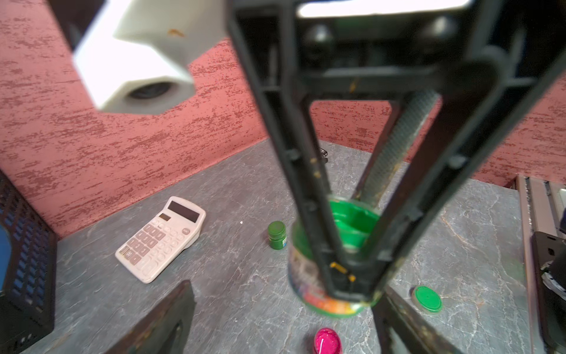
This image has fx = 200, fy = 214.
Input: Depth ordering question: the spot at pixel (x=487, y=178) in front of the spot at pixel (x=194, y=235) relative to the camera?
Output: no
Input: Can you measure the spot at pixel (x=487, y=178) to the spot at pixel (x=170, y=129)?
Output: approx 87.1 centimeters
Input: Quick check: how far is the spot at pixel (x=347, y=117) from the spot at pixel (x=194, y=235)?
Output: Best guess: 60.8 centimeters.
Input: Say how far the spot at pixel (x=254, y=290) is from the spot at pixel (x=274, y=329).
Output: I get 6.1 centimeters.
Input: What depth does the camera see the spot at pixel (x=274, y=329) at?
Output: About 26.3 centimeters from the camera.
